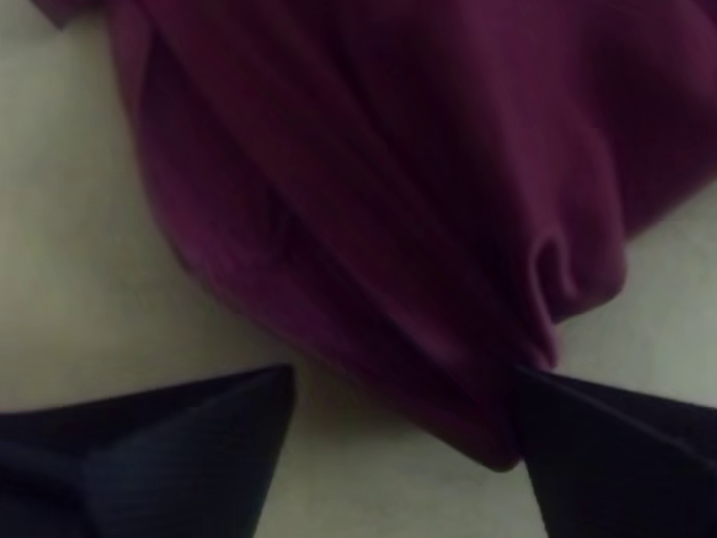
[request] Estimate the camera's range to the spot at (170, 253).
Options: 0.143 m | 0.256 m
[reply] 0.143 m
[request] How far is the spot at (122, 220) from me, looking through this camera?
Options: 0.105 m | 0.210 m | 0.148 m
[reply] 0.148 m
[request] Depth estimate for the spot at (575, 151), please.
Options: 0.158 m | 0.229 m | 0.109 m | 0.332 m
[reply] 0.109 m
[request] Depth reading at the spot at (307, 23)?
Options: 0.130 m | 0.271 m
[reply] 0.130 m
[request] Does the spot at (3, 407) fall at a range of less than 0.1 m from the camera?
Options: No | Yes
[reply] No
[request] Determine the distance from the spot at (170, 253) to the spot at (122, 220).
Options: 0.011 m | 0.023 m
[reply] 0.023 m
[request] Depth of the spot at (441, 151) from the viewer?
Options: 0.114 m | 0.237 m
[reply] 0.114 m
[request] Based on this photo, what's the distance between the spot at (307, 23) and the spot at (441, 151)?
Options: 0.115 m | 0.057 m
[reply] 0.057 m
